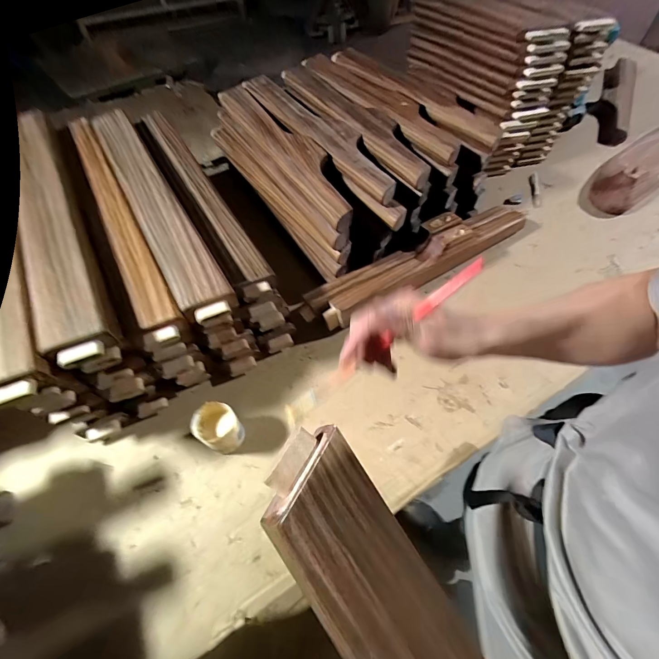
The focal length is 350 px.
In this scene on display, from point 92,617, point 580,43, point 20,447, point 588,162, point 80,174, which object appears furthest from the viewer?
point 588,162

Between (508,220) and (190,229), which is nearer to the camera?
(190,229)

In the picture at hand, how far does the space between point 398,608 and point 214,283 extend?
44.9 cm

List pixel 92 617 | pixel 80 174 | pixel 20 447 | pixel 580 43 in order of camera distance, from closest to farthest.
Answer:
pixel 92 617, pixel 20 447, pixel 80 174, pixel 580 43

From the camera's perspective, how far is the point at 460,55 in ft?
3.153

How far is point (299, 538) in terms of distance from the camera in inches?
9.13

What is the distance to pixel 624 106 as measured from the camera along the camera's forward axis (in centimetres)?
114.3

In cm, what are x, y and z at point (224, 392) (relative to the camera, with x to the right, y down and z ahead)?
(-19.4, 11.6, 65.7)

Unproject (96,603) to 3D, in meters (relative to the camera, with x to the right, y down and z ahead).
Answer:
(-0.311, 0.367, 0.474)

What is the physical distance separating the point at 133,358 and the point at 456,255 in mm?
648

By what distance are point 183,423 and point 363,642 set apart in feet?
1.609

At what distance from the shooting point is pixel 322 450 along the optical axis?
26.1 centimetres

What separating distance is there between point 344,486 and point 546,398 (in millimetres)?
535

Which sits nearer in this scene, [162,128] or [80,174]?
[80,174]

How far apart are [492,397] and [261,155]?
28.13 inches

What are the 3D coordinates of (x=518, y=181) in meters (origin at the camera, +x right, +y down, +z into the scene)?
(0.541, -0.423, 1.013)

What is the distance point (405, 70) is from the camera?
40.90 inches

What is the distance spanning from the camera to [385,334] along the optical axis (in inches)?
12.24

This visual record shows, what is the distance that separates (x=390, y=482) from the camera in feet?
1.840

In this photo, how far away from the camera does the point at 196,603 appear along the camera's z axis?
46.8 cm

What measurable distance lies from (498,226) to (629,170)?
41.8 centimetres

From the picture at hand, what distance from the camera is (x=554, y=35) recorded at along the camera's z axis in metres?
0.783

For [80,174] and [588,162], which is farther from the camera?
[588,162]
